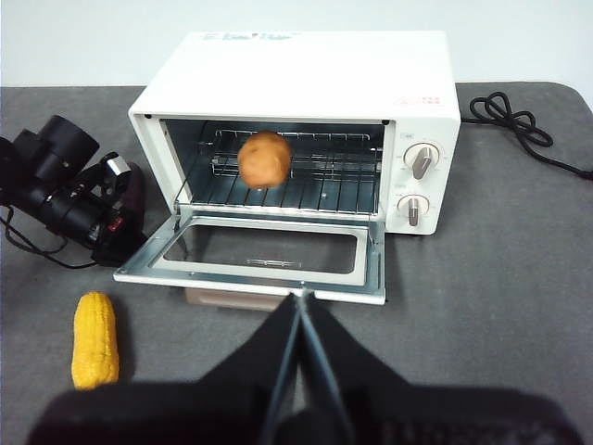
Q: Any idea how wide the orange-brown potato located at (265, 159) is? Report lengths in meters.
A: Around 0.067 m.
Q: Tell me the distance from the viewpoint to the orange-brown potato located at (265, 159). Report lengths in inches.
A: Around 19.7 in.
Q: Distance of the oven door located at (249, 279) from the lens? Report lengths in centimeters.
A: Around 45.7 cm.
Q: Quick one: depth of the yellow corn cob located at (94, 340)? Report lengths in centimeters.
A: Around 45.2 cm.
